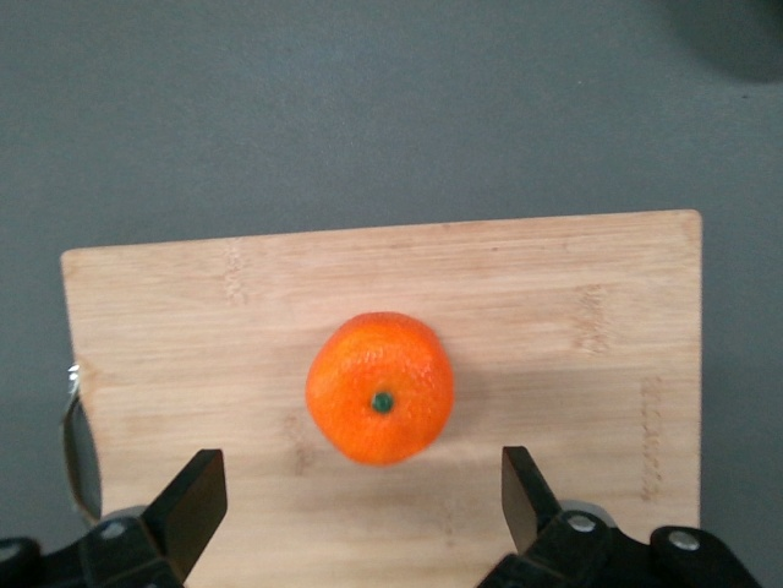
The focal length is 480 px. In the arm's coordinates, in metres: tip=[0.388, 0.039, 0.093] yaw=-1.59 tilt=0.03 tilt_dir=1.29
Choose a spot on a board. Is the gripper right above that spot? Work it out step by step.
Board: pixel (551, 319)
Where the gripper would land: (373, 442)
Offset right in the picture ≈ 0.088 m
Offset up in the picture ≈ 0.044 m
Picture right, in the arm's axes = (cos(yaw), sin(yaw)) = (cos(-1.59), sin(-1.59)) = (-0.019, -1.000)
Picture up, in the arm's axes = (-sin(yaw), cos(yaw)) = (1.000, -0.019)
Move = offset right * picture right + offset up * picture up = 0.088 * (-0.019, -1.000) + 0.044 * (1.000, -0.019) = (0.042, -0.089) m
Goal = tip + move = (0.388, 0.039) + (0.042, -0.089) = (0.430, -0.050) m
Distance to move = sqrt(0.042^2 + (-0.089)^2) = 0.098 m
Lined up (within 0.02 m)? 0.098 >= 0.02, so no
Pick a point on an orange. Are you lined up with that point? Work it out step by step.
Orange: pixel (379, 387)
Where the gripper would land: (373, 442)
Offset right in the picture ≈ 0.004 m
Offset up in the picture ≈ 0.023 m
Picture right, in the arm's axes = (cos(yaw), sin(yaw)) = (cos(-1.59), sin(-1.59)) = (-0.019, -1.000)
Picture up, in the arm's axes = (-sin(yaw), cos(yaw)) = (1.000, -0.019)
Move = offset right * picture right + offset up * picture up = 0.004 * (-0.019, -1.000) + 0.023 * (1.000, -0.019) = (0.023, -0.004) m
Goal = tip + move = (0.388, 0.039) + (0.023, -0.004) = (0.411, 0.035) m
Distance to move = sqrt(0.023^2 + (-0.004)^2) = 0.023 m
Lined up (within 0.02 m)? 0.023 >= 0.02, so no
